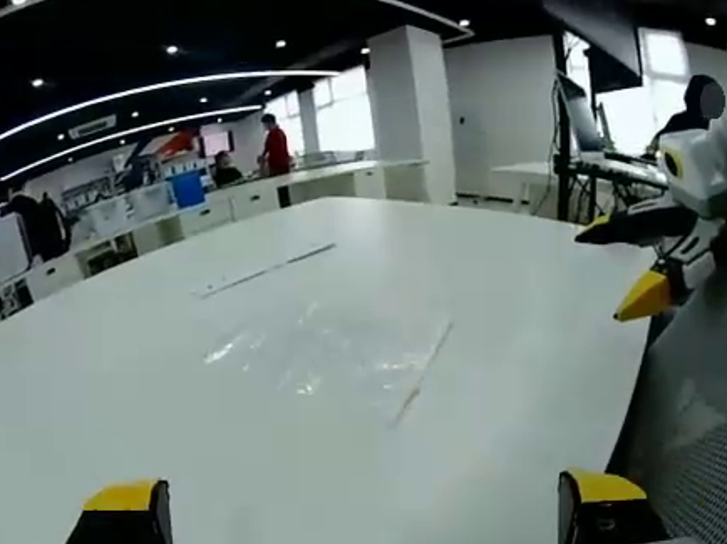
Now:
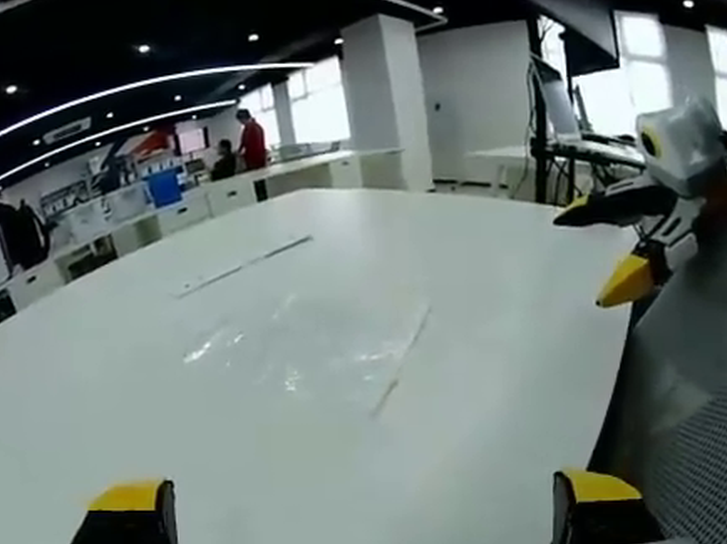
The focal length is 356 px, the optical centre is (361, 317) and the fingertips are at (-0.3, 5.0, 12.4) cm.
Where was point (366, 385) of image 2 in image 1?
[386, 393]
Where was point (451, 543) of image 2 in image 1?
out of view
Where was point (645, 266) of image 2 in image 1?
[663, 282]
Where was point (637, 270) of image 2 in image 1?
[655, 285]
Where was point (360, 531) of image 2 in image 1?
[373, 537]
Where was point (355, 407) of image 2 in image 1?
[375, 415]
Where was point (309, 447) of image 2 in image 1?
[325, 453]
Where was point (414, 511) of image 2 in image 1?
[428, 519]
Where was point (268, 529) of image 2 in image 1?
[278, 532]
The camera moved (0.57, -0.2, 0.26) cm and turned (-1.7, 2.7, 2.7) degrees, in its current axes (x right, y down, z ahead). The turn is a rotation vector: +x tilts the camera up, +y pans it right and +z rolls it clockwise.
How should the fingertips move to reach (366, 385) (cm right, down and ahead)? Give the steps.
In image 1: (386, 393)
Lens distortion: small
With the camera's turn undone = (386, 393) rotated by (1.7, -2.7, -2.7) degrees = (372, 381)
Disparity in x = 372 − 366 = 6 px, too small to triangulate
Estimated depth ≈ 30.3 cm
Right of the camera = (x − centre x) × depth ÷ focal length = (366 − 361) × 30.3 ÷ 356 = 0.4 cm
Down from the camera = (y − centre y) × depth ÷ focal length = (385 − 317) × 30.3 ÷ 356 = 5.8 cm
Offset = (right, down, depth) − fingertips = (0.4, 5.8, 30.3) − (-0.3, 5.0, 12.4) = (0.7, 0.8, 17.9) cm
Between the fingers? no
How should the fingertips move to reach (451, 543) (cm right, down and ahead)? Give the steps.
In image 1: out of view, so can't triangulate
Estimated depth ≈ 16.7 cm
Right of the camera ≈ 5.1 cm
Down from the camera ≈ 12.8 cm
Offset = (right, down, depth) − fingertips = (5.1, 12.8, 16.7) − (-0.3, 5.0, 12.4) = (5.4, 7.8, 4.3) cm
Between the fingers? no
